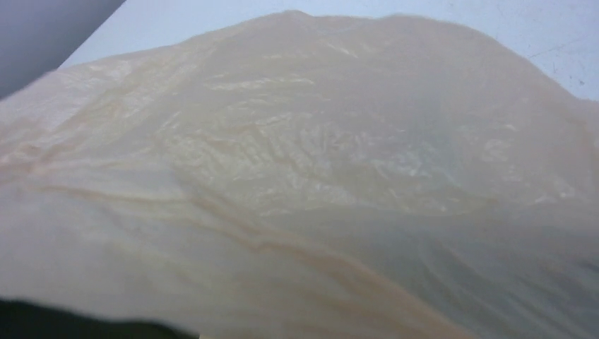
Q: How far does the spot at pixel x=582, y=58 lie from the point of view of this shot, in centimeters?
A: 24.6 cm.
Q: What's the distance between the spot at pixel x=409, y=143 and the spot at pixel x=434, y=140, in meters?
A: 0.020 m.
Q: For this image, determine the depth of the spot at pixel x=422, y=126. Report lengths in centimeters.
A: 24.4 cm.
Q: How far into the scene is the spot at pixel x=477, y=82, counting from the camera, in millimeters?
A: 254 mm.
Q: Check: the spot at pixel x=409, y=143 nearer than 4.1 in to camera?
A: No.
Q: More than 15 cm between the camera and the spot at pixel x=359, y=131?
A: Yes.
